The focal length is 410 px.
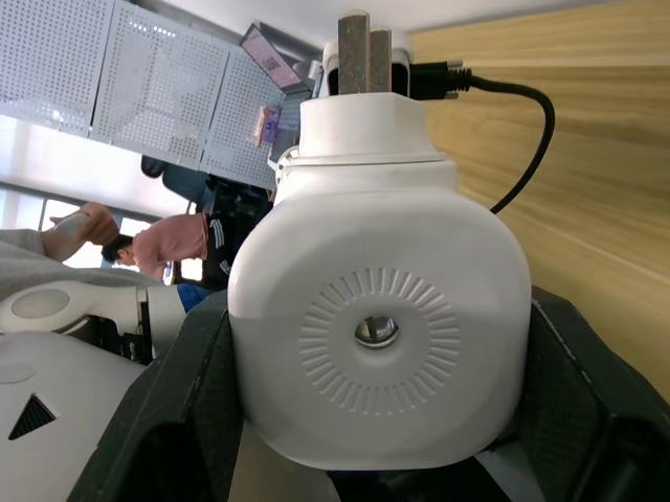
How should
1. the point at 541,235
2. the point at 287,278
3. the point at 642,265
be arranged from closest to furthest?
the point at 287,278 < the point at 642,265 < the point at 541,235

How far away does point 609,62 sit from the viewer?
337mm

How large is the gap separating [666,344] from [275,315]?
0.296 metres

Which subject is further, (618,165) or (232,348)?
(618,165)

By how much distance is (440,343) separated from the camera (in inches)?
2.96

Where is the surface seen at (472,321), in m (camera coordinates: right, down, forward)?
(0.025, 0.013, 0.073)

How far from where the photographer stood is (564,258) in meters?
0.333

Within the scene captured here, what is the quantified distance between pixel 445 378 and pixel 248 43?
1.292 metres

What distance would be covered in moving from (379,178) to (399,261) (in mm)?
16

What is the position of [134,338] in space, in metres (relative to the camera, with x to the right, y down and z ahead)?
(-0.163, 0.071, 0.328)

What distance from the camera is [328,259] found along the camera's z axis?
7.1cm

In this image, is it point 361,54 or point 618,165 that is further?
point 618,165

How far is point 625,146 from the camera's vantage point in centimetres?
31.0

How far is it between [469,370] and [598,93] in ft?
1.190

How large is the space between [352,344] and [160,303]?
12.44 inches

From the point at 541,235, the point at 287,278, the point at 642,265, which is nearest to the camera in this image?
the point at 287,278

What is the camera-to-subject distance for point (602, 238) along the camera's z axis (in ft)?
1.017

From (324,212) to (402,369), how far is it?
3.3 centimetres

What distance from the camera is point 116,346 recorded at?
327 millimetres

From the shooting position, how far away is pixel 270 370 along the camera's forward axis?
7.6 cm

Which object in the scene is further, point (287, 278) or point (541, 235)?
point (541, 235)

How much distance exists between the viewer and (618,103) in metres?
0.322

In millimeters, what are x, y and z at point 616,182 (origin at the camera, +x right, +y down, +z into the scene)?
(216, -52, 310)
